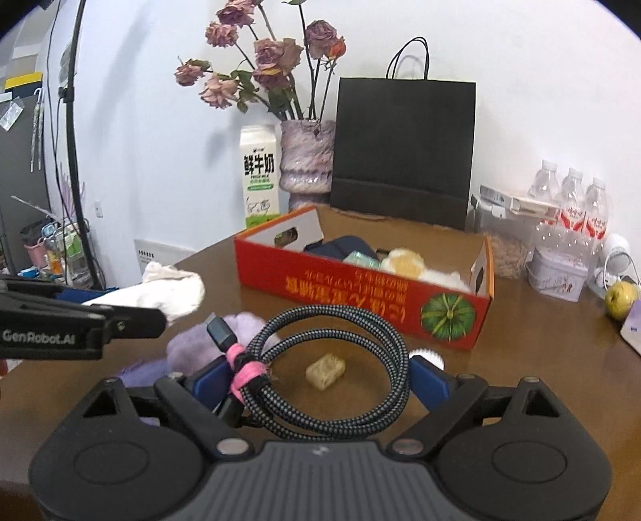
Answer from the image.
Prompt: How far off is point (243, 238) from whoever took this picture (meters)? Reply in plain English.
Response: Along the camera's viewing axis, point (243, 238) is 0.397 m out.

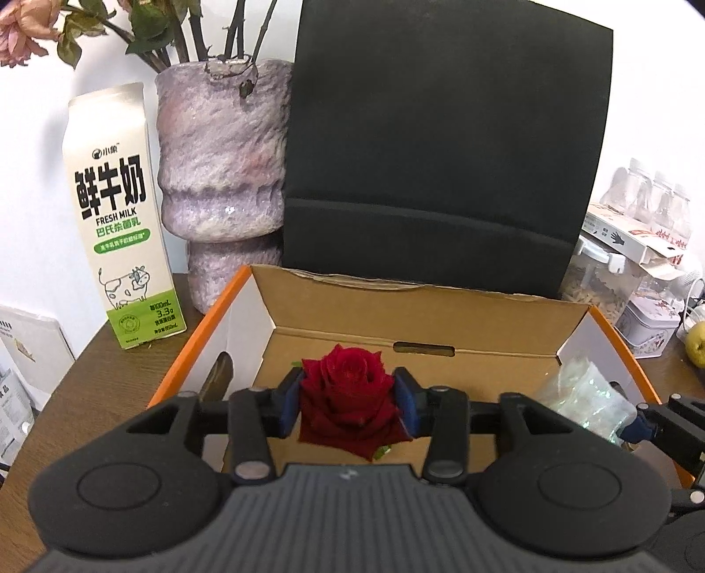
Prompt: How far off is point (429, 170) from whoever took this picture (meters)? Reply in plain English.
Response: Along the camera's viewing axis, point (429, 170) is 0.229 m out.

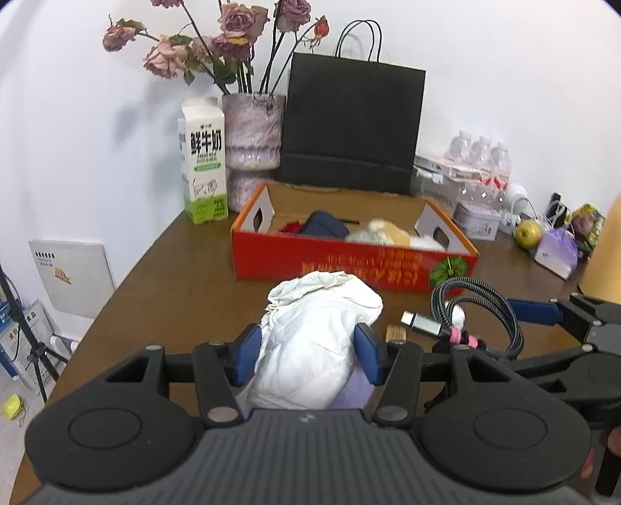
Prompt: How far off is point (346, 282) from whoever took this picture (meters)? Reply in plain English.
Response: Along the camera's viewing axis, point (346, 282) is 0.173 m out.

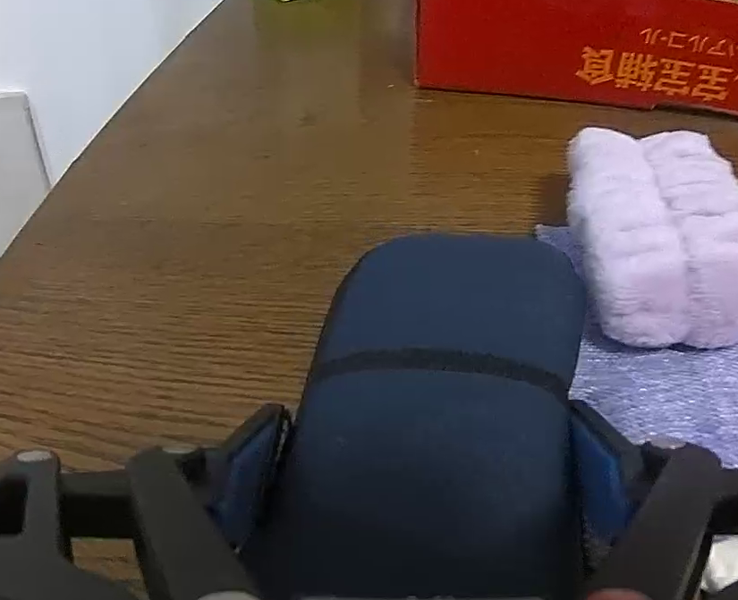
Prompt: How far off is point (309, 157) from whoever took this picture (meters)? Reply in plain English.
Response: Along the camera's viewing axis, point (309, 157) is 0.295 m out.

